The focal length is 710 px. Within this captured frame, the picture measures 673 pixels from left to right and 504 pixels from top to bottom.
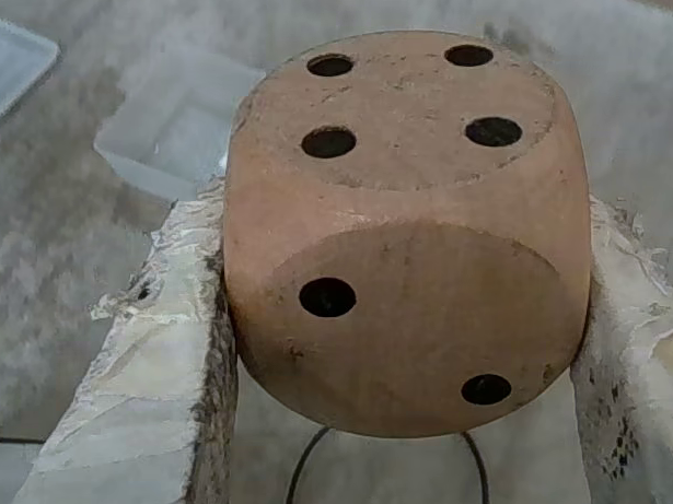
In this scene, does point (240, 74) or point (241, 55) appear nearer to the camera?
point (240, 74)

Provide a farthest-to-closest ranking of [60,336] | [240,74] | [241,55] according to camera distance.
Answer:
1. [241,55]
2. [240,74]
3. [60,336]

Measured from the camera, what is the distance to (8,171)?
894mm

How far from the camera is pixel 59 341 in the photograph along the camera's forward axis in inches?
30.72

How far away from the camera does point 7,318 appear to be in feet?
2.613

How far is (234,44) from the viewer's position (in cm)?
97.7

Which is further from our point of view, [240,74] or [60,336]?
[240,74]

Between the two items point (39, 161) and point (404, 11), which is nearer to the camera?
point (39, 161)

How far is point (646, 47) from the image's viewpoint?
935 millimetres

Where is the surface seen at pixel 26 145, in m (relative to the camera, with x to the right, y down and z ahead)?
(-0.403, -0.138, 0.912)

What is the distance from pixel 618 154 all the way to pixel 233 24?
55.0 cm

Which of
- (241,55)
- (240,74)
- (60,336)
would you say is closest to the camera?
(60,336)

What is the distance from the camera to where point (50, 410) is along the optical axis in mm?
743

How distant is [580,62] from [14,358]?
787mm

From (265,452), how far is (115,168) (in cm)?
40.3

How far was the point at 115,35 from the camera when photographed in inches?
39.25

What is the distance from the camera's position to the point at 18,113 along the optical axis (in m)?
0.939

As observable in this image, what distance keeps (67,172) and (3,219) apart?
9.5cm

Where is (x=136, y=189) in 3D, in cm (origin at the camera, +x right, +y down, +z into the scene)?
(-24.9, -7.7, 87.0)

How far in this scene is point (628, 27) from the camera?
3.131 ft

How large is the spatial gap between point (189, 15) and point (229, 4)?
59mm

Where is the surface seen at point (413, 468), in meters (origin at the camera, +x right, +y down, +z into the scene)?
(0.075, 0.214, 0.692)

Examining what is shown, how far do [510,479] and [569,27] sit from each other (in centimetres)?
61.6
